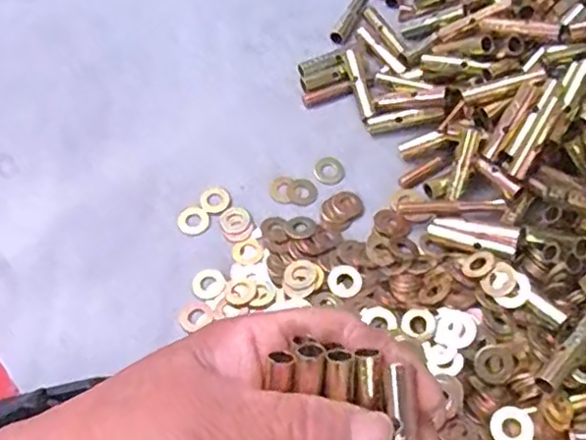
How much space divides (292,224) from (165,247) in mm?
67

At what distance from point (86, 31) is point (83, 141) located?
82 mm

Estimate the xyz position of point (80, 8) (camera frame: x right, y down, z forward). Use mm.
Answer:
(-134, -134, 391)

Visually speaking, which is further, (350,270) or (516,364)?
(350,270)

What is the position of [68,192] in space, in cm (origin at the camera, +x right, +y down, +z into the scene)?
(-12.0, -1.5, 32.9)

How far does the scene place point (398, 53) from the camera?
38.7cm

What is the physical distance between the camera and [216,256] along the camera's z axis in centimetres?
31.9

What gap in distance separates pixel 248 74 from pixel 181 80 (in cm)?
4.1

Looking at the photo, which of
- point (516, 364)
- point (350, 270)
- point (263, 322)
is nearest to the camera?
point (263, 322)

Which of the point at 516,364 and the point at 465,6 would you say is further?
the point at 465,6

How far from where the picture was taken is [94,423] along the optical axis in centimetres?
19.6

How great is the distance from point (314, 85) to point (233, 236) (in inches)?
4.34

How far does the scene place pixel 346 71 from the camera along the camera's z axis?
0.37 meters

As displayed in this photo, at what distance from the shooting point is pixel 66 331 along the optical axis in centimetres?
29.5

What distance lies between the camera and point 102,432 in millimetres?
193

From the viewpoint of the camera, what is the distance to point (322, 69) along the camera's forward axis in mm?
376

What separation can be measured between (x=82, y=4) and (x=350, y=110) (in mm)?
185

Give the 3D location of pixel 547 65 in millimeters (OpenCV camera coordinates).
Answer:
(134, -82, 326)

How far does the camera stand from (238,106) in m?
0.37

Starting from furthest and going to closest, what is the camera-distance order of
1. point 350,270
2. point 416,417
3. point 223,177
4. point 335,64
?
point 335,64, point 223,177, point 350,270, point 416,417

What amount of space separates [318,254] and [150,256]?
3.37 inches

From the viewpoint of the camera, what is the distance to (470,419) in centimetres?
26.7

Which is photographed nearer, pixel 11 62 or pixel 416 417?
pixel 416 417
